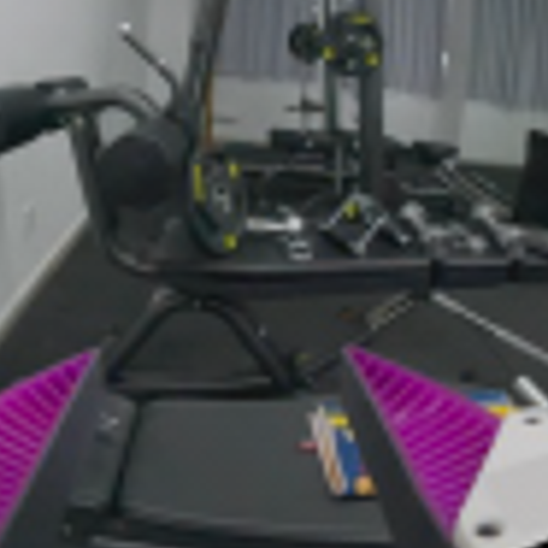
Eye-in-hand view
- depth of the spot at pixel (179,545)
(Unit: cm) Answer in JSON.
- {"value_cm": 61.9}
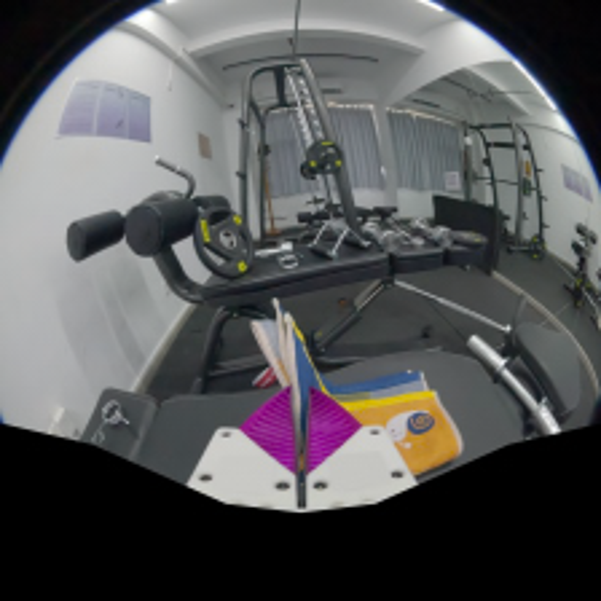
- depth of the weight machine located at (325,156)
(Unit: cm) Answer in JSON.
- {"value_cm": 170.6}
